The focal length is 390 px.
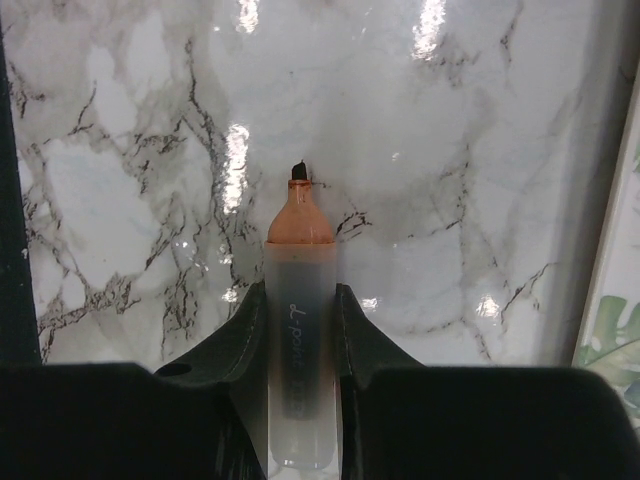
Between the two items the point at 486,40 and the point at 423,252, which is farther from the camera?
the point at 423,252

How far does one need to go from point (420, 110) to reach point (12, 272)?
0.169 metres

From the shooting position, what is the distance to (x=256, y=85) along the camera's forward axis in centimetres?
12.6

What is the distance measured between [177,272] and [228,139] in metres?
0.056

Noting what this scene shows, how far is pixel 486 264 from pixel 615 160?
5.3 cm

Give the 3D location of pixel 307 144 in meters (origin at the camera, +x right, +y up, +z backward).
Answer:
(-0.005, 0.033, -0.132)

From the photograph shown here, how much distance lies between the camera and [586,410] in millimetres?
31

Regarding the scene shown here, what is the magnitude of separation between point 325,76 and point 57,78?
89 mm

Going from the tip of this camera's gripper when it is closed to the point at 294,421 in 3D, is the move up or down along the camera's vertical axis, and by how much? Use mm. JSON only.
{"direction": "down", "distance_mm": 44}

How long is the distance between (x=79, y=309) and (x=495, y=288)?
168 mm

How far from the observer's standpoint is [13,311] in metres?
0.164

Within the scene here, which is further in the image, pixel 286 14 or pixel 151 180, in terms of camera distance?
pixel 151 180

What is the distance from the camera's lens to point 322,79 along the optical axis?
124mm

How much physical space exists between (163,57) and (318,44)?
5.0 centimetres

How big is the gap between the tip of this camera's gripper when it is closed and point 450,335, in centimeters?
6.0

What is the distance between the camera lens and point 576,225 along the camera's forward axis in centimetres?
13.6

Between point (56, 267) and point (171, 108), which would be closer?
point (171, 108)

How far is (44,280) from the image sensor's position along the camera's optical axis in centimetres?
15.8

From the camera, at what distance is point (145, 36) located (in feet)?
0.402

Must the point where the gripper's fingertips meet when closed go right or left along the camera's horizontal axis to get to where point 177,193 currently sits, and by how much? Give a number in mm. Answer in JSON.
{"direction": "left", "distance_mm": 46}

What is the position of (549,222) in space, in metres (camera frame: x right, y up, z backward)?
(0.080, 0.007, -0.137)

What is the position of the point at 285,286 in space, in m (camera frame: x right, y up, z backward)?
(-0.012, -0.015, -0.129)

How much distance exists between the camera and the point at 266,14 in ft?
0.389

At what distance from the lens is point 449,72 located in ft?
0.399

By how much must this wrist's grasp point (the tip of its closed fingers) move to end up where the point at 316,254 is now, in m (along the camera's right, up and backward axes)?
(0.004, 0.016, 0.022)
